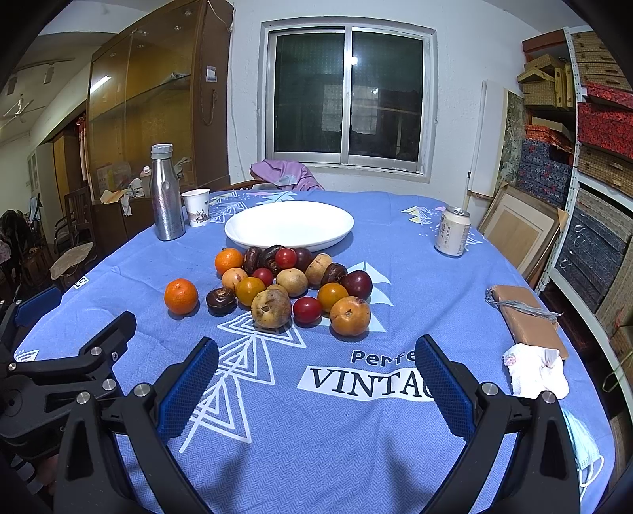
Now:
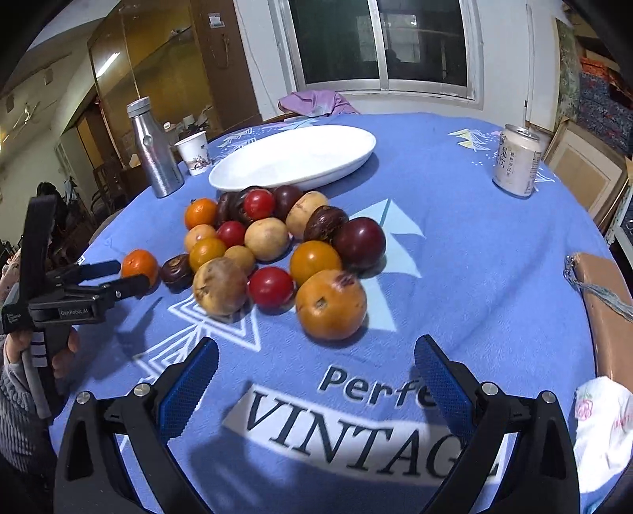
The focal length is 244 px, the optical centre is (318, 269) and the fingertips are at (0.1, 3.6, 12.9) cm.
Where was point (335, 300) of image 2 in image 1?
[357, 311]
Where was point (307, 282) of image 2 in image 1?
[337, 303]
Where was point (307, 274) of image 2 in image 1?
[334, 300]
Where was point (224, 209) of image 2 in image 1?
[253, 259]
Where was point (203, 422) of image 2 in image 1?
[283, 389]
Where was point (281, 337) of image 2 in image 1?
[318, 339]
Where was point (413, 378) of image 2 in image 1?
[401, 352]
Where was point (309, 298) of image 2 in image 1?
[341, 310]
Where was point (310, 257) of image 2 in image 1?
[332, 291]
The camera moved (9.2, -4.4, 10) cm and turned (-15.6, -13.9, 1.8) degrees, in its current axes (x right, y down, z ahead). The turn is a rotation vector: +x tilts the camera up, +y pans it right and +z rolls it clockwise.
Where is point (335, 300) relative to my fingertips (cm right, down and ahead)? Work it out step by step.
Same point in image 1: (357, 311)
Lens distortion: small
Corrected for the turn = (357, 311) rotated by (15.6, 13.9, -1.8) degrees = (421, 242)
Parallax in x = 421 − 335 = 86 px
Pixels from centre = 421 − 318 = 103 px
Depth = (focal length × move right − pixels from centre × move ahead) / parallax = (244 × 9.2 − 103 × 10) / 86 = (2244.8 − 1030) / 86 = 1214.8 / 86 = 14.1 cm
Right of the camera = (x − centre x) × depth / focal length = (335 − 318) × 14.1 / 244 = 1.0 cm
Down from the camera = (y − centre y) × depth / focal length = (300 − 269) × 14.1 / 244 = 1.8 cm
From the fingertips = (right, down, depth) − fingertips = (1.0, 1.8, 14.1) − (0.1, 3.6, 12.9) = (0.9, -1.8, 1.2) cm
Between the fingers? no
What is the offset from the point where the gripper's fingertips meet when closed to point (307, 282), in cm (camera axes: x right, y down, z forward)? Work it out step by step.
Same point in image 1: (337, 303)
Lens distortion: small
Corrected for the turn = (337, 303) rotated by (15.6, 13.9, -1.8) degrees = (399, 234)
Parallax in x = 399 − 307 = 92 px
Pixels from centre = 399 − 318 = 81 px
Depth = (focal length × move right − pixels from centre × move ahead) / parallax = (244 × 9.2 − 81 × 10) / 92 = (2244.8 − 810) / 92 = 1434.8 / 92 = 15.6 cm
Right of the camera = (x − centre x) × depth / focal length = (307 − 318) × 15.6 / 244 = -0.7 cm
Down from the camera = (y − centre y) × depth / focal length = (282 − 269) × 15.6 / 244 = 0.8 cm
From the fingertips = (right, down, depth) − fingertips = (-0.7, 0.8, 15.6) − (0.1, 3.6, 12.9) = (-0.8, -2.8, 2.7) cm
Between the fingers? no
